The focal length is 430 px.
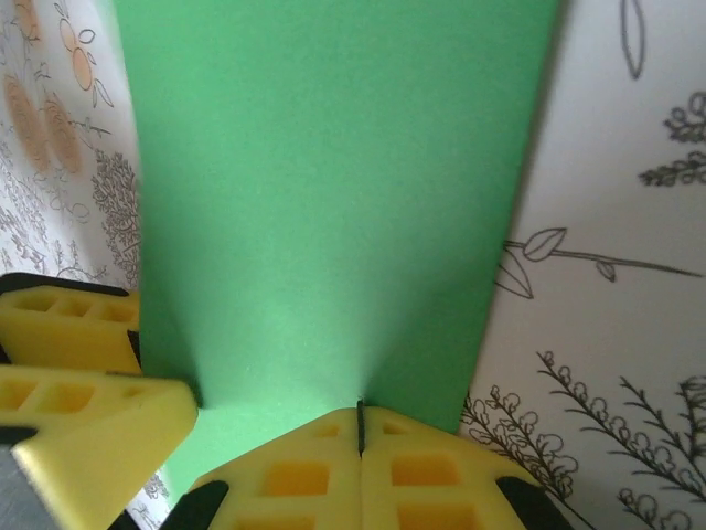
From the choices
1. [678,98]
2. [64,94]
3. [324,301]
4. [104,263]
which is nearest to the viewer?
[678,98]

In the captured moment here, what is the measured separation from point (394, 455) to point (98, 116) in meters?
0.130

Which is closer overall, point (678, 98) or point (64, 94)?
point (678, 98)

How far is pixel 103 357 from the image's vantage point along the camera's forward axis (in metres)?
0.135

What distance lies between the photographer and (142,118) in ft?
0.362

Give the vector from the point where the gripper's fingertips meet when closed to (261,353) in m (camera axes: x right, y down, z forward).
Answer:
(-0.025, -0.013, 0.015)

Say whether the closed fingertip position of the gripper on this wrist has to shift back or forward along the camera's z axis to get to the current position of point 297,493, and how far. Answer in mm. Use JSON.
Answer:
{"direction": "back", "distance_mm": 21}

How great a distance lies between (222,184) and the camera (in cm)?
9.7

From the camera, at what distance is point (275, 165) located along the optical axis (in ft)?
0.276

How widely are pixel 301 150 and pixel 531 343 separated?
5.0 centimetres

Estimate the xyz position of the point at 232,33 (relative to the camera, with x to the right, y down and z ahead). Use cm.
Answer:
(-2.3, -4.3, 8.0)

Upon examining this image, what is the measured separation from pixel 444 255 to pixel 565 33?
0.105 ft

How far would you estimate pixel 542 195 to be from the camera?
0.054m

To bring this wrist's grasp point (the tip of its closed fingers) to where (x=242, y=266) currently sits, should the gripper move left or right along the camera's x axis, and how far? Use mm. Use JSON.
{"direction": "left", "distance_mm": 28}

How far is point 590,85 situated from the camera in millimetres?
46

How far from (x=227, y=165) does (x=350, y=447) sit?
0.063 metres

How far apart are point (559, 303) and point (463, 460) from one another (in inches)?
1.18

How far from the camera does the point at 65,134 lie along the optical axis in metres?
0.155

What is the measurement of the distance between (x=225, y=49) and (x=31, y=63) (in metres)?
0.120

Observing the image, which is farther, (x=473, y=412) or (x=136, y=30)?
(x=136, y=30)

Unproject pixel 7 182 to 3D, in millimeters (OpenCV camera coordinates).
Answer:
(-197, -46, 240)

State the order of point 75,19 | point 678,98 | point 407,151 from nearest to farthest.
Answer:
point 678,98 < point 407,151 < point 75,19

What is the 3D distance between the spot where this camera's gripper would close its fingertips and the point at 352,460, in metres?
0.026

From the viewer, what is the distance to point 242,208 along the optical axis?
0.095 meters

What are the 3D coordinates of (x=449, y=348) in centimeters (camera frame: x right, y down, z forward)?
(1.5, 1.4, 7.1)

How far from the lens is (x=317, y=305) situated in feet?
0.294

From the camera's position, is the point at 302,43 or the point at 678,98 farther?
the point at 302,43
